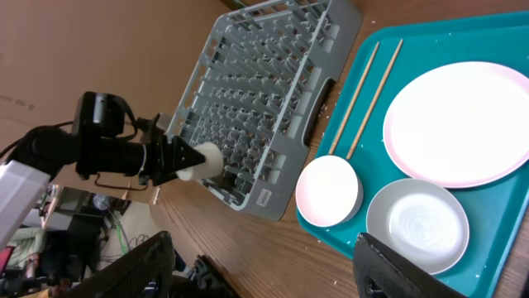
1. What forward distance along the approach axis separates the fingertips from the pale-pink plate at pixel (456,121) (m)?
0.294 m.
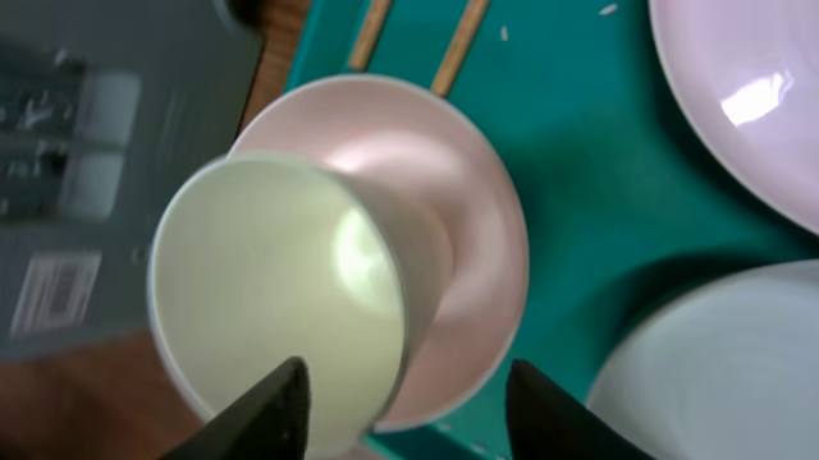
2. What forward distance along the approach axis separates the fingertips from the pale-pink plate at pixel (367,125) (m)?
0.078 m.
